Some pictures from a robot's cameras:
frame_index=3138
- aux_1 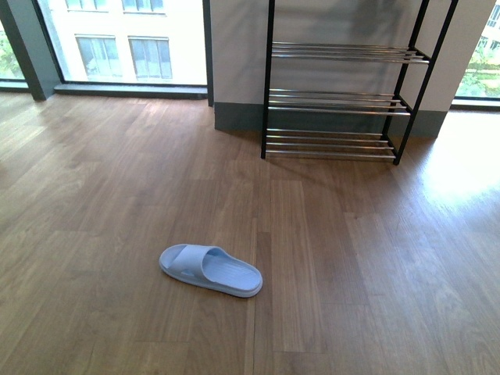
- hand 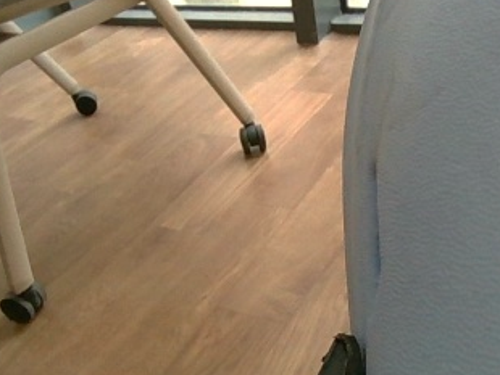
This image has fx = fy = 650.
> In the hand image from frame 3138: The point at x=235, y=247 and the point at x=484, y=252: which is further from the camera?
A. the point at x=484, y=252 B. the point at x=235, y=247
B.
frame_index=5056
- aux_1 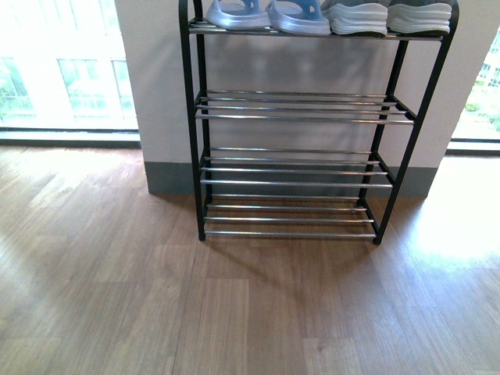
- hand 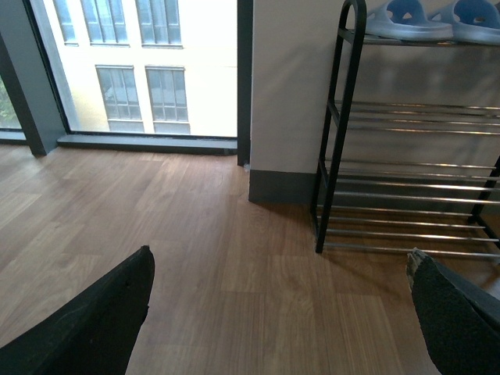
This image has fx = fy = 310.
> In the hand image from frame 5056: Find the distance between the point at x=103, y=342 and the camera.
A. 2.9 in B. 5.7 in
A.
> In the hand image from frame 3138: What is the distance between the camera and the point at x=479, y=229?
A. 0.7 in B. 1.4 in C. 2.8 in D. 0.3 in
C.
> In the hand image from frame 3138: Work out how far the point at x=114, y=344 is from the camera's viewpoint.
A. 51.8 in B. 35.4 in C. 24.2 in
B.
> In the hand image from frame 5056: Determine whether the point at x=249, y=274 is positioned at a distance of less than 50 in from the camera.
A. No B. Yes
B.
